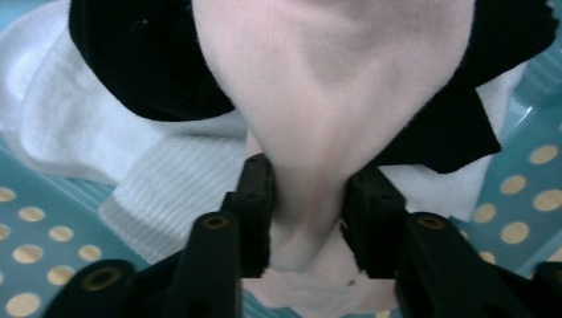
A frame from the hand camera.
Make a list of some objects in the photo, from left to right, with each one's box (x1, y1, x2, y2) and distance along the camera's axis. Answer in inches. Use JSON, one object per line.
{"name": "blue plastic basket", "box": [0, 0, 562, 318], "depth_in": 5.0}
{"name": "white sock", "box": [0, 0, 245, 186], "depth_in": 4.9}
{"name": "white sock", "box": [99, 135, 244, 262], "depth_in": 5.1}

